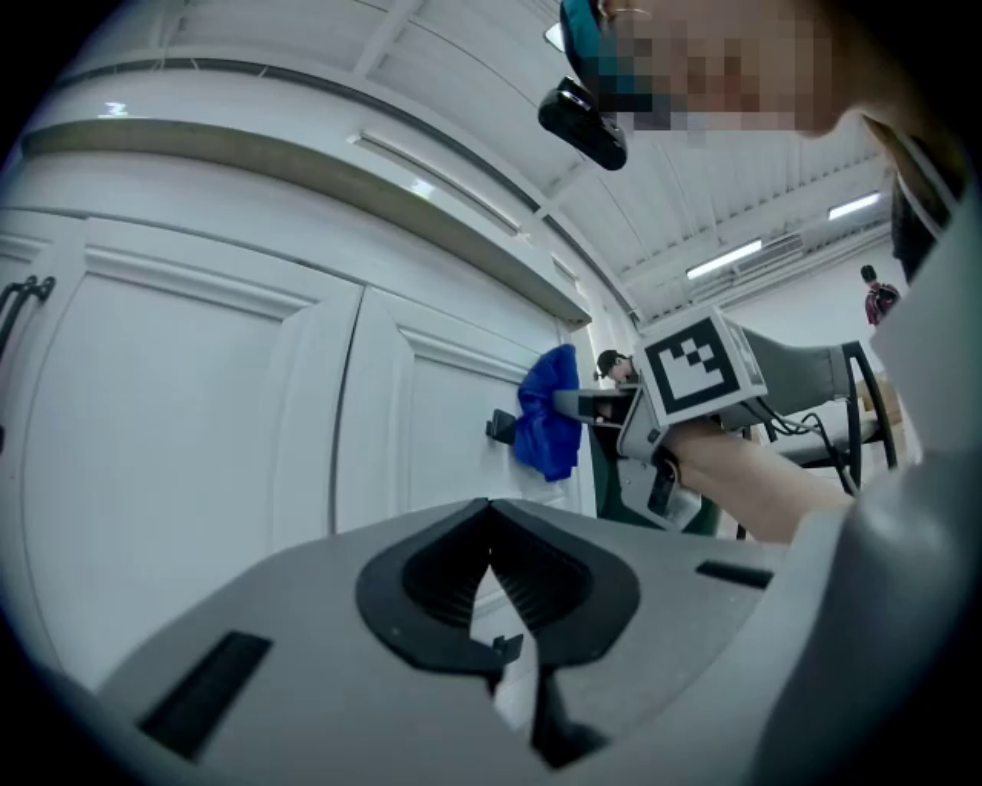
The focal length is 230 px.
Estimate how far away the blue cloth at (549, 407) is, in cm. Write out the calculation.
Real span: about 14.3 cm
Opposite edges: (544, 474), (555, 349)
Span in the image = sqrt((555 - 544)^2 + (474 - 349)^2) = 125 px
Depth = focal length * real span / span in the image = 230 * 14.3 / 125 = 26.3 cm
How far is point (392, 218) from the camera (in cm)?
19.8
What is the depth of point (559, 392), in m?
0.248
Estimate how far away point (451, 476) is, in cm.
18.8
